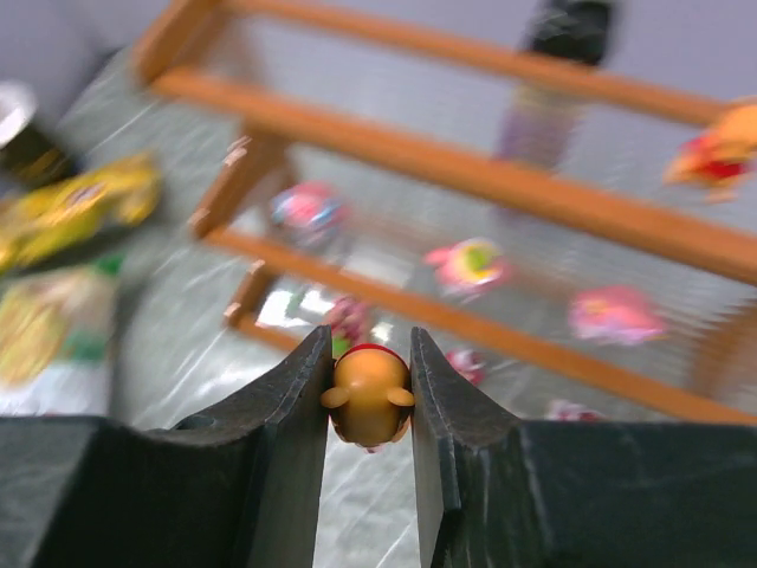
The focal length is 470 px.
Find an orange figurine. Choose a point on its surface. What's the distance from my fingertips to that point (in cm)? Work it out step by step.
Where the fingertips would meet: pixel (371, 339), depth ~ 14.9 cm
Orange figurine: pixel (369, 402), depth ~ 12.1 cm
Forward = object depth - fingertip depth = 12.1 - 14.9 = -2.8 cm
Right of the fingertips ~ 0.1 cm
Down from the fingertips ~ 1.3 cm
Straight-line distance = sqrt(forward**2 + right**2 + down**2) = sqrt((-2.8)**2 + 0.1**2 + 1.3**2) = 3.1 cm
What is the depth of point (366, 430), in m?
0.123
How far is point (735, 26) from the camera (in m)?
0.428
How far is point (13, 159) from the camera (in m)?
0.557
